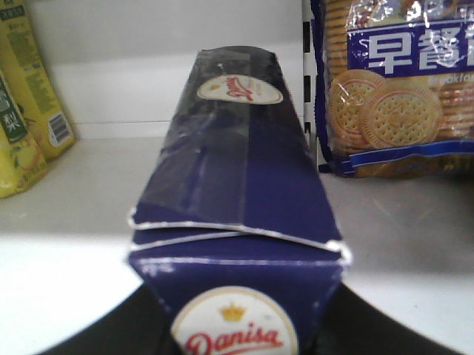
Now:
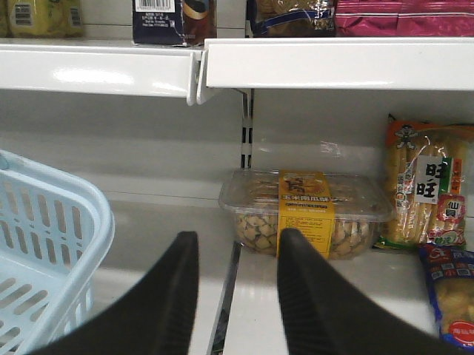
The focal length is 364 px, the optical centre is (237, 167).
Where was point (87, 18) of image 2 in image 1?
[79, 118]
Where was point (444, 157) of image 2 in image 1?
out of view
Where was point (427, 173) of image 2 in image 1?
out of view
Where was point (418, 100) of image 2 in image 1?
out of view
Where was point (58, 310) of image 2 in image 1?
out of view
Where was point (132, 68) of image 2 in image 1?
out of view
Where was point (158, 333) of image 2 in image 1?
on the gripper
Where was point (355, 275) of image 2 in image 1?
out of view
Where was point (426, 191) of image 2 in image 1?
out of view
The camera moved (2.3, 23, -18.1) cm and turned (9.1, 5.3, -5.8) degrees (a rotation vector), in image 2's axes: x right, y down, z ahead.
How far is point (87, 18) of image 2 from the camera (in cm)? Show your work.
Match in image 1: (79, 118)
Lens distortion: small
With the camera's turn undone = (79, 118) rotated by (-9.1, -5.3, 5.8) degrees = (43, 157)
Disparity in y = 157 - 18 = 139 px
Pixels from centre = 157 - 167 = -10 px
Depth = (focal length * move down - pixels from centre * move ahead) / disparity = (364 * 23 - (-10) * (-18.1)) / 139 = (8372 - 181) / 139 = 8191 / 139 = 58.9 cm
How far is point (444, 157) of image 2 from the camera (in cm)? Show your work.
Match in image 1: out of view, so can't triangulate
Depth: about 53.9 cm
